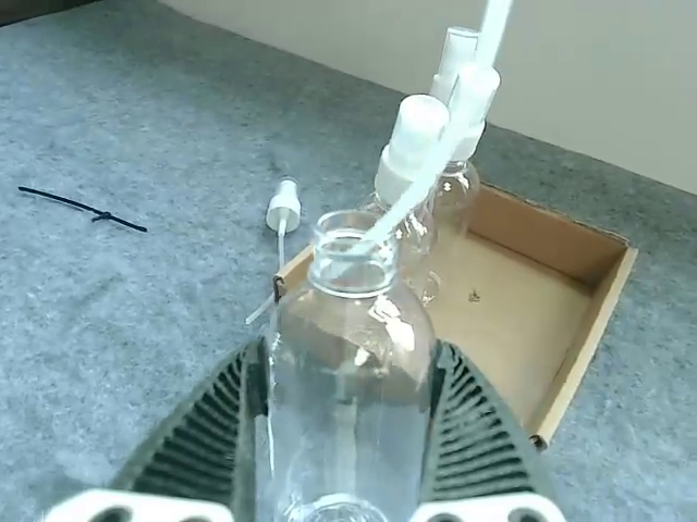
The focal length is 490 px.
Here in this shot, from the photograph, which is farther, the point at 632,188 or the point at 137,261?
the point at 632,188

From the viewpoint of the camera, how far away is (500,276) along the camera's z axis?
32.4 cm

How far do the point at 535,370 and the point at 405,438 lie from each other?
0.18 m

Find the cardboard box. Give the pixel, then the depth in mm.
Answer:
(512, 315), 301 mm

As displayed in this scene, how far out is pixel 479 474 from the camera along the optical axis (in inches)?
3.35

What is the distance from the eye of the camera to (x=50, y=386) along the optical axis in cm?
24.6

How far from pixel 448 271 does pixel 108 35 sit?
0.50 metres

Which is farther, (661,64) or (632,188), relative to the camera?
(632,188)

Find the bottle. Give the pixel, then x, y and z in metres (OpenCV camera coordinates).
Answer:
(346,371), at (-0.003, 0.024, 0.105)

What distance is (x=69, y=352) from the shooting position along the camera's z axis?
0.26m

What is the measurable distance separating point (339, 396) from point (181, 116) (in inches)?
15.85

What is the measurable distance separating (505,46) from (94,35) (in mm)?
454

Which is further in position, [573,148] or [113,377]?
[573,148]

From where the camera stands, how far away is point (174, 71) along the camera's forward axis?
0.51 metres

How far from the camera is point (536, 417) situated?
24.2cm

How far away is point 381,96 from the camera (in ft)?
1.65

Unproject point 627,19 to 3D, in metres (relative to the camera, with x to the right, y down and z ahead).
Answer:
(0.204, -0.186, 0.375)

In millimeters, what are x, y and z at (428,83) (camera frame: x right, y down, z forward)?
(67, -179, 493)

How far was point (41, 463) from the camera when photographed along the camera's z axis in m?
0.22
